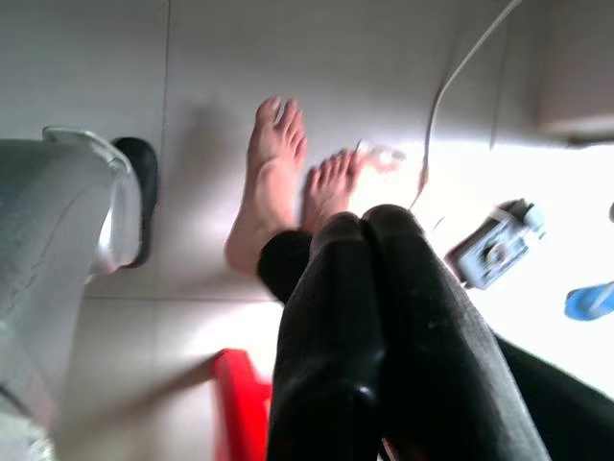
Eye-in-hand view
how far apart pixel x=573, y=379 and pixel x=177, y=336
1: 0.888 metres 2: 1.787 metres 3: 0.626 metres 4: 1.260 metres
3
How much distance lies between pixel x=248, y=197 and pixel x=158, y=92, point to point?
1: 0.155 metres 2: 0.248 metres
2
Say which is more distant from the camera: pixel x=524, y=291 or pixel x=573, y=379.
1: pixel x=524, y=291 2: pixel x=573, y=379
1
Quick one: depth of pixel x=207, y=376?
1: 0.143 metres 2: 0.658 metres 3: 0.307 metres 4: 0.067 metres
2
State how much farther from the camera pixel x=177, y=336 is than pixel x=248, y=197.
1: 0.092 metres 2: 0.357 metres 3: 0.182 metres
3
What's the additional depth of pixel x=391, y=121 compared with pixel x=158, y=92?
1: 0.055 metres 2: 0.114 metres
2
